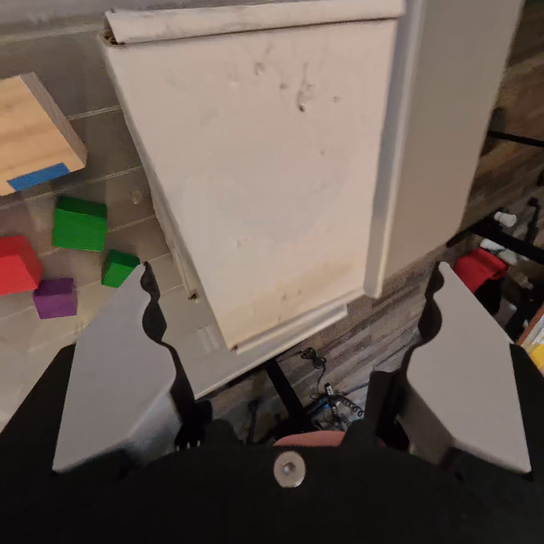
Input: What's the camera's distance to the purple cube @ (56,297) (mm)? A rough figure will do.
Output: 198
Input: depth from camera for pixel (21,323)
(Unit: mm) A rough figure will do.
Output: 220
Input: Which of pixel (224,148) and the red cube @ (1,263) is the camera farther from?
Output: red cube @ (1,263)
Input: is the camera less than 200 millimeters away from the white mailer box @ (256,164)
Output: Yes
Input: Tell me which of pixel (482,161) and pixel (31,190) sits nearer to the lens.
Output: pixel (31,190)
